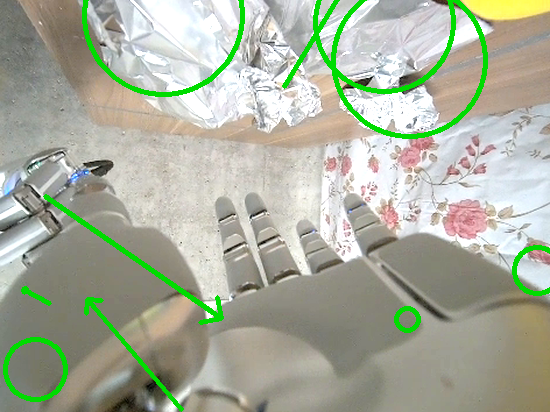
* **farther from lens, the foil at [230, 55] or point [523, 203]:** Point [523, 203].
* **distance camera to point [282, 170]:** 104 cm.
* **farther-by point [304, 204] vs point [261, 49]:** 87 cm.
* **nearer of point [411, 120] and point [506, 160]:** Point [411, 120].
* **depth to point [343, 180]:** 93 cm.
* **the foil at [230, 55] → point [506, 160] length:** 59 cm.
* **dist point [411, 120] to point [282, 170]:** 63 cm.
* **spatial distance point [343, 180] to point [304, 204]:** 22 cm.
